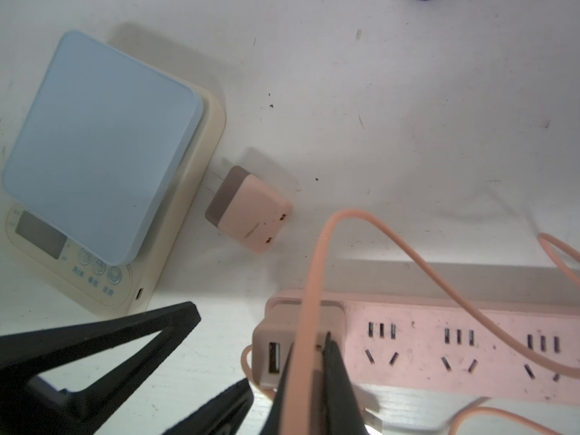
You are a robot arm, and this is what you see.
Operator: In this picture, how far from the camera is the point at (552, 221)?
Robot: 14.0 cm or so.
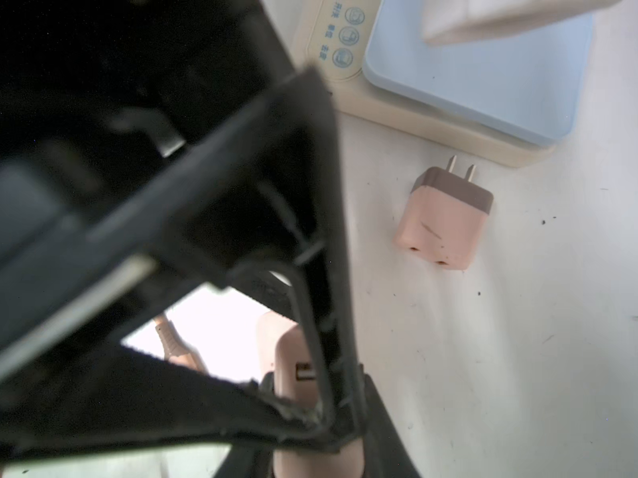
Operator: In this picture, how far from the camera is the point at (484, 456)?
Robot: 14.4 cm or so.
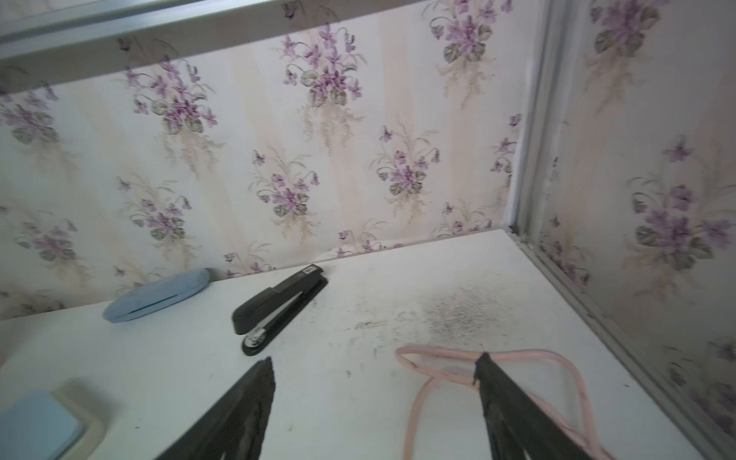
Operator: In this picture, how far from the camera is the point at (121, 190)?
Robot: 44.4 cm or so.
